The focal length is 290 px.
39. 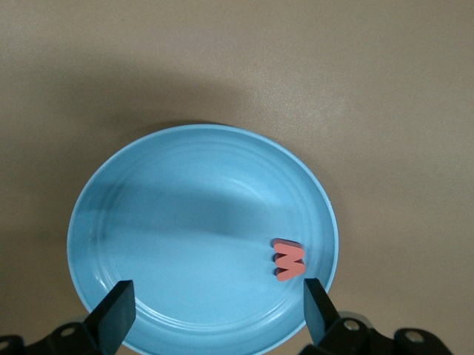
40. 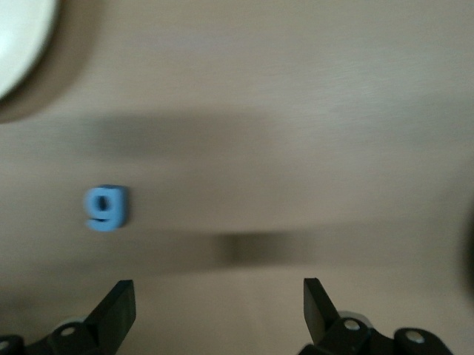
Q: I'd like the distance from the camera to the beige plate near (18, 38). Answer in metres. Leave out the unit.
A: 0.179
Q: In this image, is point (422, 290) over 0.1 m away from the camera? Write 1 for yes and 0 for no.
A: 1
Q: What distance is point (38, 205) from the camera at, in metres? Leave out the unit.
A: 0.209
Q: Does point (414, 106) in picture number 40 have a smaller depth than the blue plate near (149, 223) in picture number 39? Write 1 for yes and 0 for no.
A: 1
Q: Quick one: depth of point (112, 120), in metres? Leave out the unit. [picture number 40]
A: 0.196
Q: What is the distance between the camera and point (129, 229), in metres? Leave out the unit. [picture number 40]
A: 0.212
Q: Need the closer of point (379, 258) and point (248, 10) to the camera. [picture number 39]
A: point (248, 10)
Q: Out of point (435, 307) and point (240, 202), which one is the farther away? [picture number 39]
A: point (435, 307)
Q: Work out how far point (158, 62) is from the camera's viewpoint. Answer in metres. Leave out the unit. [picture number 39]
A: 0.198
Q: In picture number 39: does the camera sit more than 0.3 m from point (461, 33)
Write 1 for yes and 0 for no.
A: 0
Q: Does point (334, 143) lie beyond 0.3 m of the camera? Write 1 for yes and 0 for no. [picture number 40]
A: 0
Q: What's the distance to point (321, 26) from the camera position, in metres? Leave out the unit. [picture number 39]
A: 0.200
